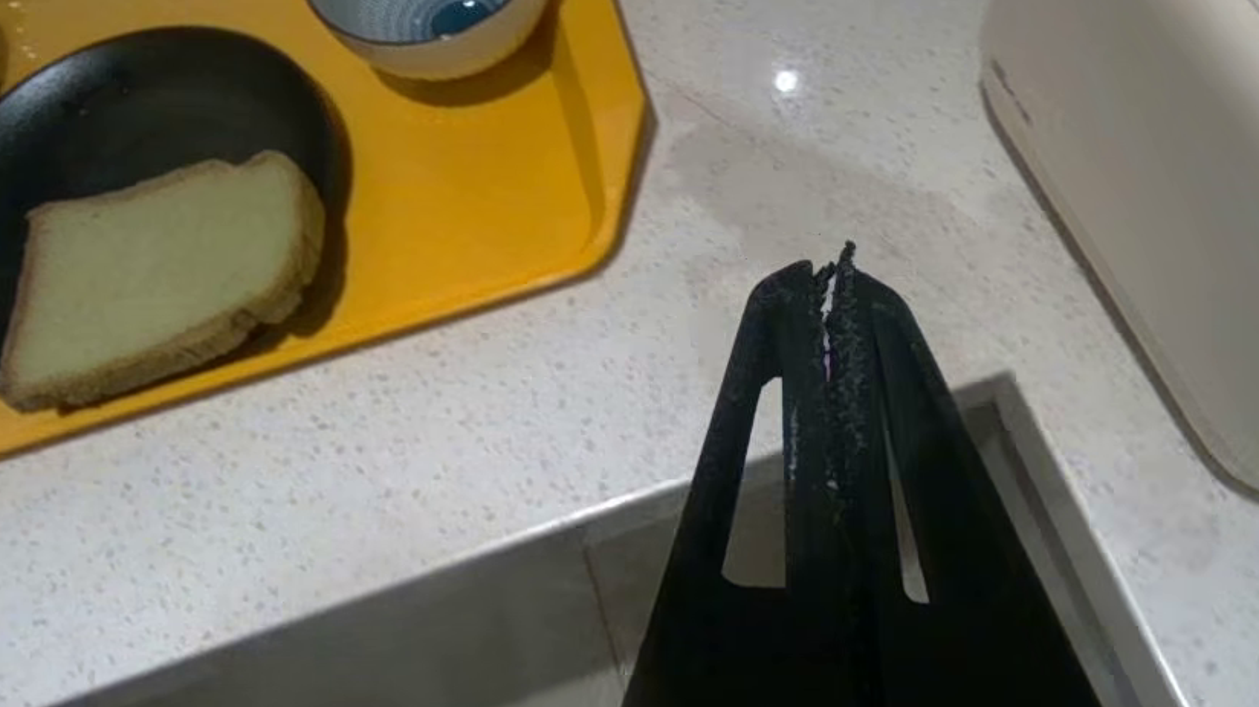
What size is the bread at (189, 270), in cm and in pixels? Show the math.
Real size: about 13.4 cm
Edges: (10, 319), (323, 234)
Size in pixels = sqrt((323 - 10)^2 + (319 - 234)^2) = 324 px
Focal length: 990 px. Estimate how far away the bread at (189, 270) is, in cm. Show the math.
Distance from the camera = focal length * real size / size in pixels = 990 * 13.4 / 324 = 40.9 cm
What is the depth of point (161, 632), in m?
0.384
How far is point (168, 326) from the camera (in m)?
0.403
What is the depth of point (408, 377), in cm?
42.3
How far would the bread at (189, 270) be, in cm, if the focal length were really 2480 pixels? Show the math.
Distance from the camera = focal length * real size / size in pixels = 2480 * 13.4 / 324 = 102.6 cm
